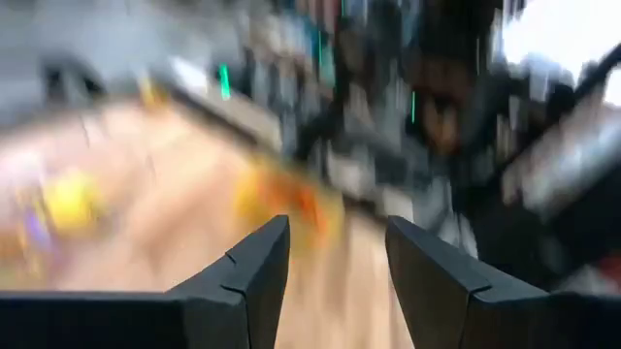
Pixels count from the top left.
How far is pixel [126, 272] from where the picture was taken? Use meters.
Looks like 0.367 meters.
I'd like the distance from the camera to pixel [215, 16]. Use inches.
Roughly 192.7 inches.
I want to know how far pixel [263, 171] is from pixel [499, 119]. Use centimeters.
Roughly 41.1 centimeters.
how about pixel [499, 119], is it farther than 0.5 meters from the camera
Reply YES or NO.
NO
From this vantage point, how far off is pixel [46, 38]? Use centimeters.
The depth is 230.5 centimeters.
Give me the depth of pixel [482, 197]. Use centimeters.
Maybe 65.9 centimeters.
